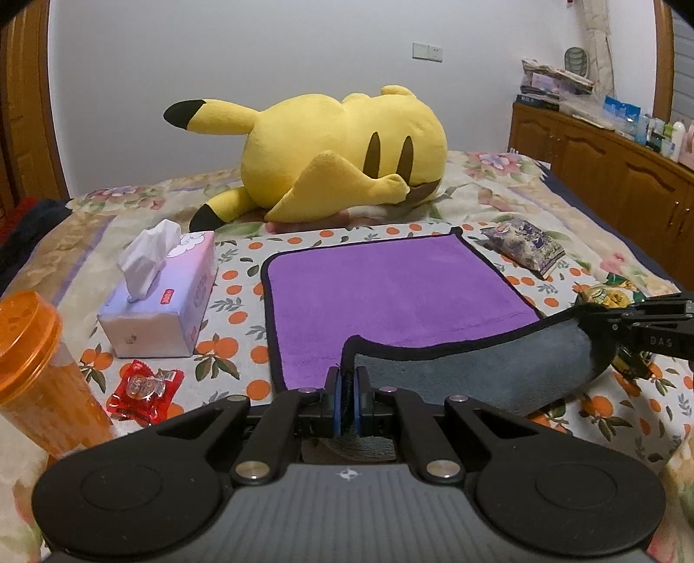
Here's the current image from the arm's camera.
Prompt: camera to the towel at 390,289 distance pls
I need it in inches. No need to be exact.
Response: That's 14 in.

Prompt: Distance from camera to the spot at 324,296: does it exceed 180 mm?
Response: Yes

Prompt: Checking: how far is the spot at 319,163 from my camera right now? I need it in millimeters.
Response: It's roughly 421 mm from the lens.

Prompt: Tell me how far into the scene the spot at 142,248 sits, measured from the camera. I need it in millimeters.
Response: Maybe 228 mm.

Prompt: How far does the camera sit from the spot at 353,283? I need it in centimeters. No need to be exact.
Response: Its depth is about 37 cm.

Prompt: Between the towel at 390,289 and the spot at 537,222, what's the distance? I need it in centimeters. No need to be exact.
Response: Somewhere around 44 cm.

